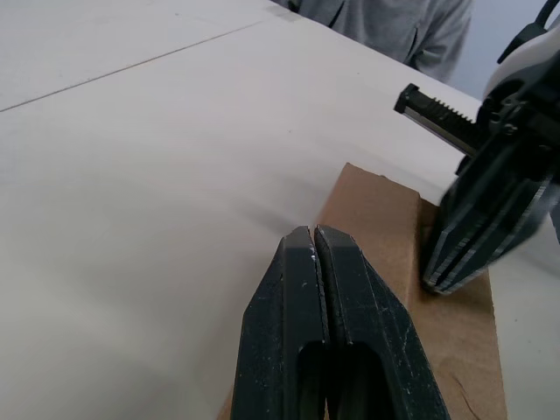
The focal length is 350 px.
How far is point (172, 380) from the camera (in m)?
0.12
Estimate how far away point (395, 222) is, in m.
0.12
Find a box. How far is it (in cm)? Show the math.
Pixel: (376, 219)
Opposite edges: (345, 166), (504, 396)
Apparent size = sqrt((504 - 345)^2 + (396 - 166)^2) = 280 px
Actual size ≈ 9.7 cm
Distance from the camera = focal length * actual size / apparent size = 350 * 9.7 / 280 = 12.1 cm
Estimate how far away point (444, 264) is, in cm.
11.0
